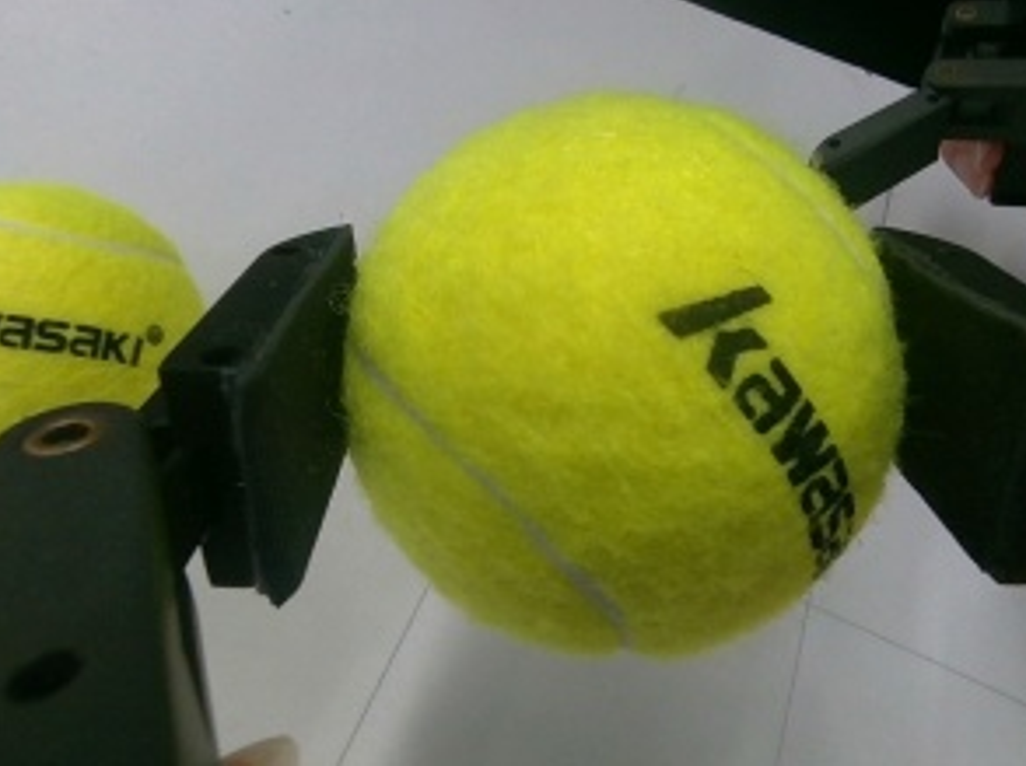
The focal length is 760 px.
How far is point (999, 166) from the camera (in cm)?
20.0
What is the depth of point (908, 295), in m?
0.092
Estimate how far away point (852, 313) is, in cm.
6.7
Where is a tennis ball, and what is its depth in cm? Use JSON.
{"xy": [625, 376], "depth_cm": 5.9}
